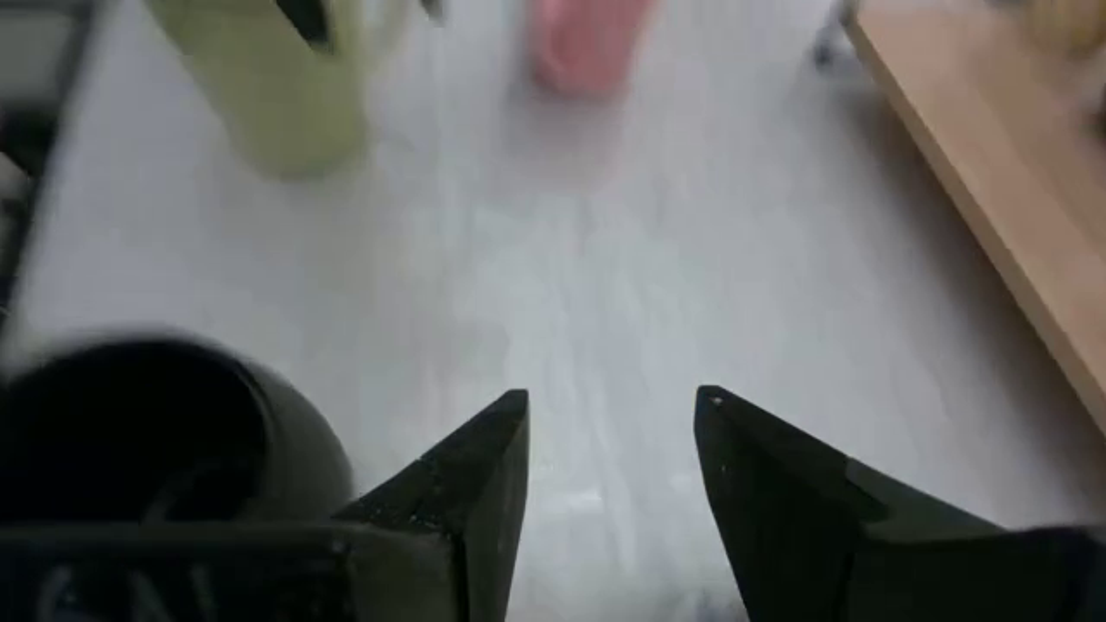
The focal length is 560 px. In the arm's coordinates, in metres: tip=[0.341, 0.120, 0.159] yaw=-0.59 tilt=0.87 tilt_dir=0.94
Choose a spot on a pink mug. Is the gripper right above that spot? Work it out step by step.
Pink mug: at (584, 28)
Going straight down, the gripper lands at: (562, 532)
Offset right in the image ≈ 0.010 m
Offset up in the image ≈ 0.268 m
Image right, in the arm's axes = (cos(yaw), sin(yaw)) = (cos(-0.59), sin(-0.59)) = (0.831, -0.556)
Image up, in the arm's axes = (-sin(yaw), cos(yaw)) = (0.556, 0.831)
Move = offset right * image right + offset up * image up = 0.010 * (0.831, -0.556) + 0.268 * (0.556, 0.831) = (0.157, 0.217) m
Target = tip + move = (0.341, 0.120) + (0.157, 0.217) = (0.498, 0.337) m
Distance to move = sqrt(0.157^2 + 0.217^2) = 0.268 m
Lined up (within 0.02 m)? 0.268 >= 0.02, so no
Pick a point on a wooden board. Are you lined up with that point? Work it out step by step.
Wooden board: at (992, 101)
Going straight down, the gripper lands at: (562, 532)
Offset right in the image ≈ 0.279 m
Offset up in the image ≈ 0.260 m
Image right, in the arm's axes = (cos(yaw), sin(yaw)) = (cos(-0.59), sin(-0.59)) = (0.831, -0.556)
Image up, in the arm's axes = (-sin(yaw), cos(yaw)) = (0.556, 0.831)
Move = offset right * image right + offset up * image up = 0.279 * (0.831, -0.556) + 0.260 * (0.556, 0.831) = (0.376, 0.061) m
Target = tip + move = (0.341, 0.120) + (0.376, 0.061) = (0.717, 0.181) m
Distance to move = sqrt(0.376^2 + 0.061^2) = 0.381 m
Lined up (within 0.02 m)? 0.381 >= 0.02, so no
